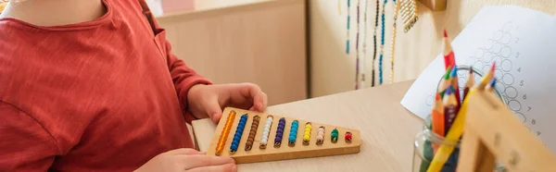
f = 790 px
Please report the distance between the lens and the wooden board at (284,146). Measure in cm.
Around 97.1 centimetres.

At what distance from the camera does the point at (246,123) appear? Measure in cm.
103.6 centimetres.

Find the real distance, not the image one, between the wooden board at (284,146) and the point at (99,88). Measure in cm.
approx 28.3 centimetres

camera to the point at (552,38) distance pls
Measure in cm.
91.8 centimetres from the camera.

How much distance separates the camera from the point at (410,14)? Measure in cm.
I'd estimate 121.6 centimetres.

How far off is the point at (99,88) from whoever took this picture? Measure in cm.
The camera is 107.9 centimetres from the point at (99,88).

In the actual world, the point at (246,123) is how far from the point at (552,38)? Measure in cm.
Estimated: 39.4 centimetres.

